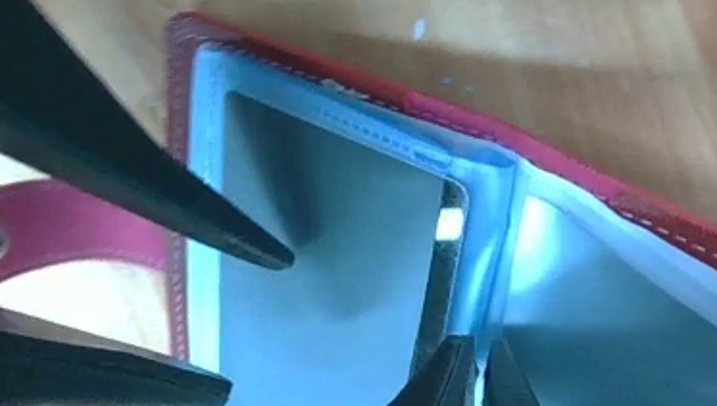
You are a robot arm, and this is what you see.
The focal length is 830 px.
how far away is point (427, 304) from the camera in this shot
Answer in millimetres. Point (427, 304) sits about 148 millimetres away.
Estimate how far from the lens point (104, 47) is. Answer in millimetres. Around 191 millimetres.
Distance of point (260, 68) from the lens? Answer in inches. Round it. Point (260, 68) sits about 6 inches away.
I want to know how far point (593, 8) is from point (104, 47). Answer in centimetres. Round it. Best guess: 11 centimetres.
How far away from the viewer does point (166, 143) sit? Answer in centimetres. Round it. 18 centimetres.
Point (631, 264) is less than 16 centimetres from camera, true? yes
